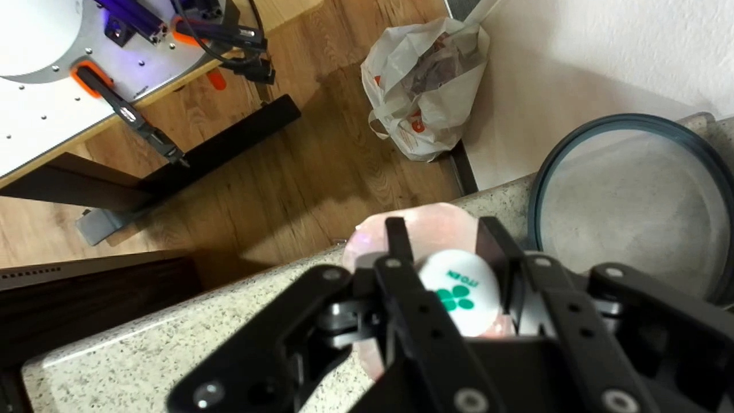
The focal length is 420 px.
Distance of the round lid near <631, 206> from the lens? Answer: About 53.2 centimeters.
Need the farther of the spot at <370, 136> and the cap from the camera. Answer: The spot at <370, 136>.
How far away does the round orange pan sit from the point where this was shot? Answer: No round orange pan in view, so I can't say.
